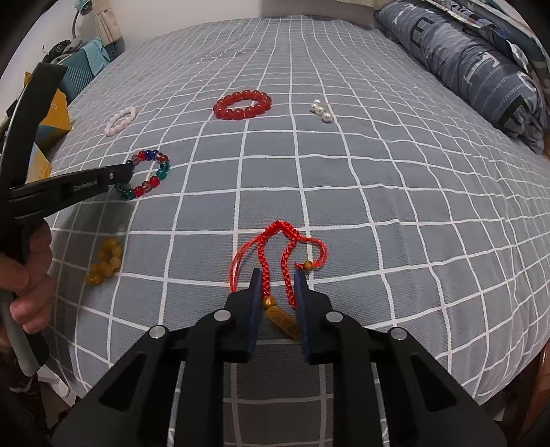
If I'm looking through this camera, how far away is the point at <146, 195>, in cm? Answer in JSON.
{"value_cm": 16.7}
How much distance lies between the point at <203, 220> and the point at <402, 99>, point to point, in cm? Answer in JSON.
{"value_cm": 36.7}
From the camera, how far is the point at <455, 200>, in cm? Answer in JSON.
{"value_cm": 16.4}
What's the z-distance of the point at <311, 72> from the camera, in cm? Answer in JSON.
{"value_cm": 32.8}
